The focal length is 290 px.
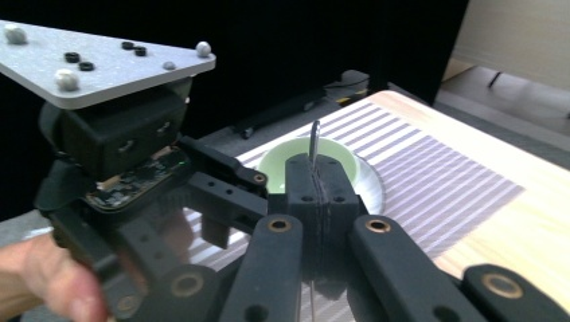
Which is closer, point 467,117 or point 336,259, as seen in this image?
point 336,259

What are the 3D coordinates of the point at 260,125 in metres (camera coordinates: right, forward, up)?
(-0.132, 1.609, 0.189)

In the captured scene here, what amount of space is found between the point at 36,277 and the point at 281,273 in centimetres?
16.2

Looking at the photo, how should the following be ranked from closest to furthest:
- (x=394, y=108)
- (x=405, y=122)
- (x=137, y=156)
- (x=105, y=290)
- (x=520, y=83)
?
(x=105, y=290)
(x=137, y=156)
(x=405, y=122)
(x=394, y=108)
(x=520, y=83)

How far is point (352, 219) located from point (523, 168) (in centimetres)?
44.6

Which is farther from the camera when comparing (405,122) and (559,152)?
(559,152)

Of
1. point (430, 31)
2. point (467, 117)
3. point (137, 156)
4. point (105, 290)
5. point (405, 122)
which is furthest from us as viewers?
point (467, 117)

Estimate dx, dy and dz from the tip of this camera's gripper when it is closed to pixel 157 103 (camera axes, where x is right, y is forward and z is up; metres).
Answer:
(-0.061, 0.009, 0.030)

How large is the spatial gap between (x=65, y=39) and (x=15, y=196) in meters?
1.391

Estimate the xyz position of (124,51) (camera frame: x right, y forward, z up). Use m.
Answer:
(-0.064, 0.117, 0.044)

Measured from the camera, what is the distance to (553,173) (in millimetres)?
386

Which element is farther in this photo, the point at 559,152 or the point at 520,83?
the point at 520,83

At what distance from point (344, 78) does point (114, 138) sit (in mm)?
1816

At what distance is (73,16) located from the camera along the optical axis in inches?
35.93

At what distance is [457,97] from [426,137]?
1.510 meters

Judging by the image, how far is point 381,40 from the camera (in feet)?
4.717

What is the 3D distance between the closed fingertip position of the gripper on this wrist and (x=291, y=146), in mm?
280

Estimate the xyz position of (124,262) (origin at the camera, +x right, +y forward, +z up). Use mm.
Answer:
(-66, 121, -43)

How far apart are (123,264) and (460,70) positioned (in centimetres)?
221.4

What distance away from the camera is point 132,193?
0.127 metres

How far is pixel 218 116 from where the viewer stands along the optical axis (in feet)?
4.639

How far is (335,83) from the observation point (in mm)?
1787

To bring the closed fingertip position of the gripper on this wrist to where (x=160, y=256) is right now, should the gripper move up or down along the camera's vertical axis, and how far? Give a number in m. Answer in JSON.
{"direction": "down", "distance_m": 0.032}

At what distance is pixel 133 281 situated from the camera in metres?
0.110

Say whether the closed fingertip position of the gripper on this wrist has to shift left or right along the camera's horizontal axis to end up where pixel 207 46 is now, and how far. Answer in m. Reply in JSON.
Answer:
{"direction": "left", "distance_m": 0.042}

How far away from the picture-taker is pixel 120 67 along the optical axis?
0.352 ft

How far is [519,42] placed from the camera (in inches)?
50.14
